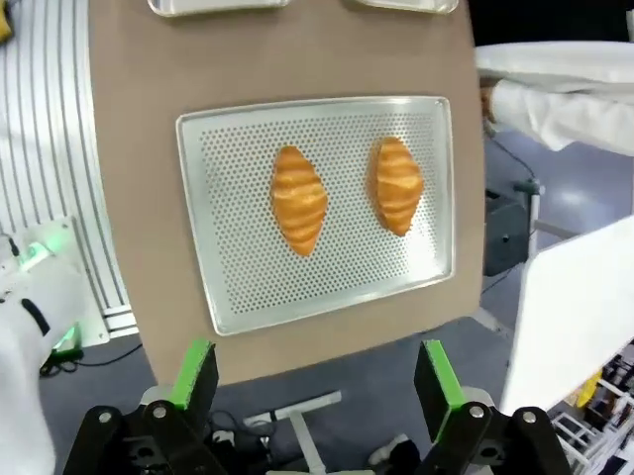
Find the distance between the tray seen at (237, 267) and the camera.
around 49.2 cm
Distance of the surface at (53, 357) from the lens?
around 49.6 cm
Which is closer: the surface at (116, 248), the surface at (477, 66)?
the surface at (116, 248)
